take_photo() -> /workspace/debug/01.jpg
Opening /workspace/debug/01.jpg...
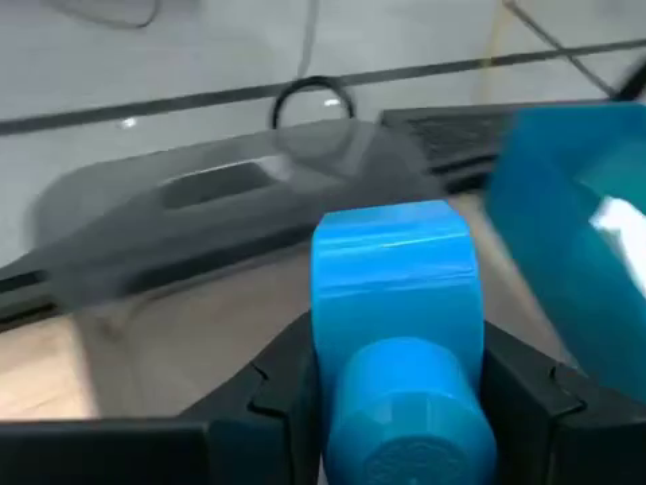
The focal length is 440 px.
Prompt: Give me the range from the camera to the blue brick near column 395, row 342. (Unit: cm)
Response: Approximately 7.6 cm

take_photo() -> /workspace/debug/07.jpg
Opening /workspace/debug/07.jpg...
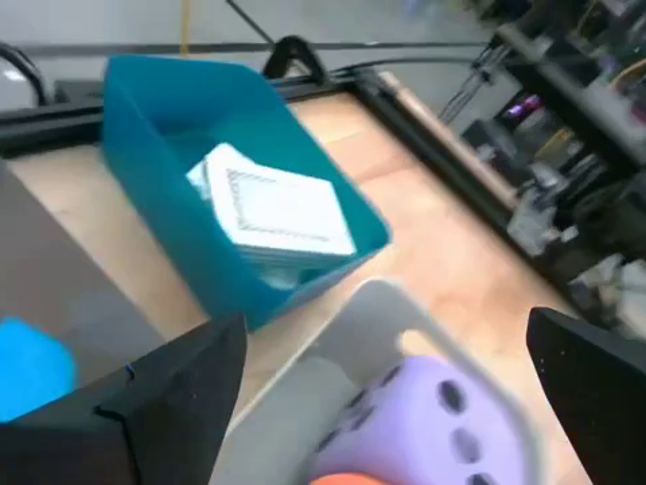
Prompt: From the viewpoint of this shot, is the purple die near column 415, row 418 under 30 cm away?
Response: Yes

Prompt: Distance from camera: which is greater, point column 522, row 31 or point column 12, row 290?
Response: Point column 522, row 31

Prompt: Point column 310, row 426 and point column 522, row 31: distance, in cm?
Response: Approximately 92.0 cm

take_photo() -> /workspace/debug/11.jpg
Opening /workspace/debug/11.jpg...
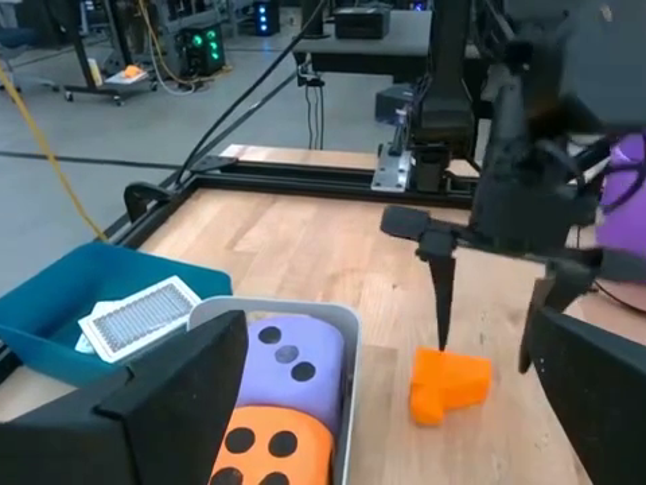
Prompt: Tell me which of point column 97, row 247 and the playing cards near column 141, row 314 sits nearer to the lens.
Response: The playing cards near column 141, row 314

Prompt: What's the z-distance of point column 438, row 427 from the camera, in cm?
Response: Approximately 34.5 cm

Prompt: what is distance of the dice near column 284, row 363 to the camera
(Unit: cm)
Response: Approximately 30.1 cm

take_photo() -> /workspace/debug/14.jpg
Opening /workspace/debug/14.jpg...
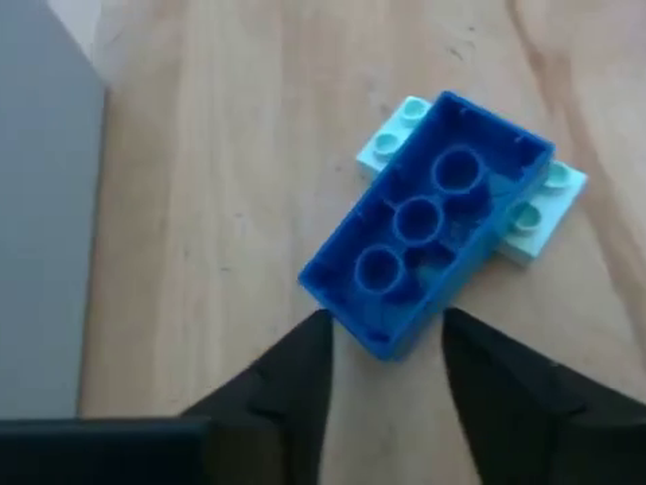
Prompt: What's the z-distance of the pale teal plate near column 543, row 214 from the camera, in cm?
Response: Approximately 11.7 cm

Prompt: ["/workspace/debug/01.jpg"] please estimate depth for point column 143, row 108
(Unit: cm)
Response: Approximately 136.8 cm

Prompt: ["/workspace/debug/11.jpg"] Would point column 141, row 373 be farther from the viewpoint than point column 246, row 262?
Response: No

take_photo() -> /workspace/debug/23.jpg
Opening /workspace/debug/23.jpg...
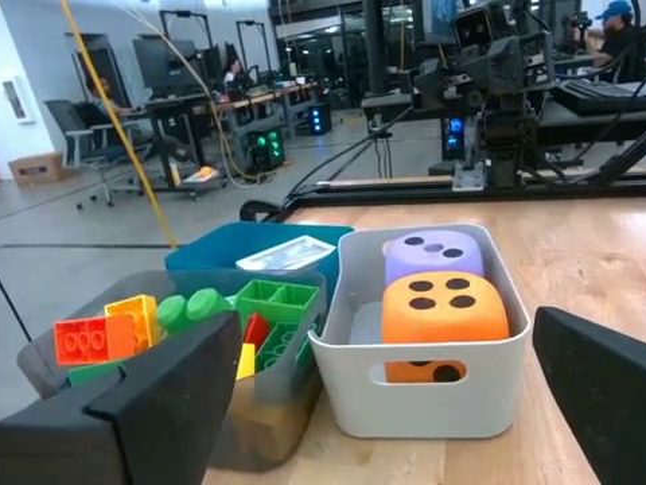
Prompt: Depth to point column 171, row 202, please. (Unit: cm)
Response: Approximately 437.3 cm

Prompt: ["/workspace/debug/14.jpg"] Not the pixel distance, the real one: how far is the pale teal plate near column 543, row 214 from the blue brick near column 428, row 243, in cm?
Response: Approximately 3.8 cm

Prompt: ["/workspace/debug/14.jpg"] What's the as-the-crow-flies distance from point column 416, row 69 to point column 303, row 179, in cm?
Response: Approximately 6.3 cm

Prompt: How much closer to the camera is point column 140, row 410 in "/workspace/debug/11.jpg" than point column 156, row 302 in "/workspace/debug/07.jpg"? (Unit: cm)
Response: 19.5 cm

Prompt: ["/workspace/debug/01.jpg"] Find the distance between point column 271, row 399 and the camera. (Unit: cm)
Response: Approximately 6.3 cm

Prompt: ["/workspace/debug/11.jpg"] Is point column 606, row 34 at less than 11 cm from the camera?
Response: No

